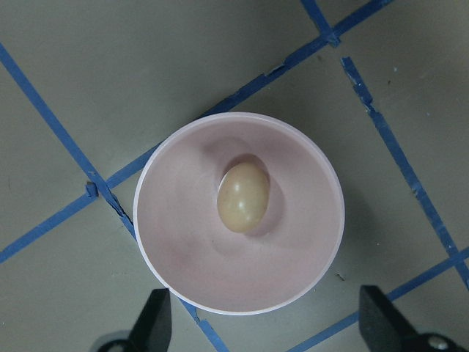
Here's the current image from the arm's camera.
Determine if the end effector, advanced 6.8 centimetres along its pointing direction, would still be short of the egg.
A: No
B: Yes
B
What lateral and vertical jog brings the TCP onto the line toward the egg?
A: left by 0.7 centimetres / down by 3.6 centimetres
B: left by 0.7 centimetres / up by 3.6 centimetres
B
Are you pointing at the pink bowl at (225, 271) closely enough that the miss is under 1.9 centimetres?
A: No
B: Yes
A
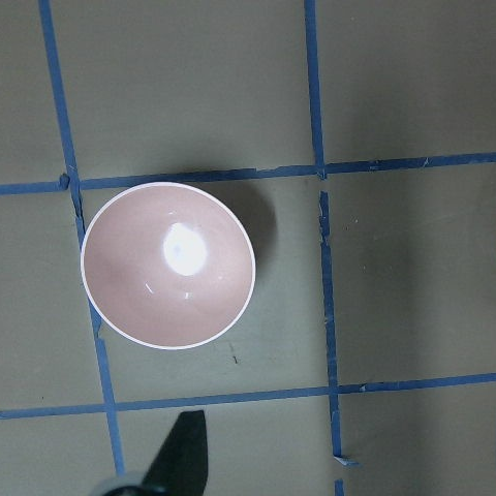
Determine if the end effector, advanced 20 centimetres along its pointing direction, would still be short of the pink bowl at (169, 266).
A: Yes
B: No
A
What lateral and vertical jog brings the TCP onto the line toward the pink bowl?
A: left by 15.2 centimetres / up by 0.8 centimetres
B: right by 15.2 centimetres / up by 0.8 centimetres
A
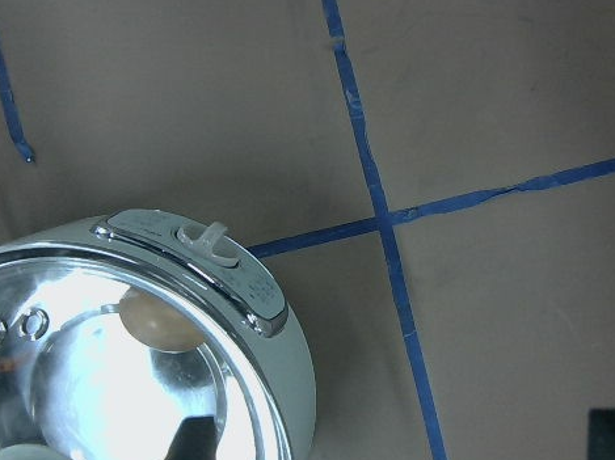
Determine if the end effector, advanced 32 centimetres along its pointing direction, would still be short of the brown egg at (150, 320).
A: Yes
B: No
B
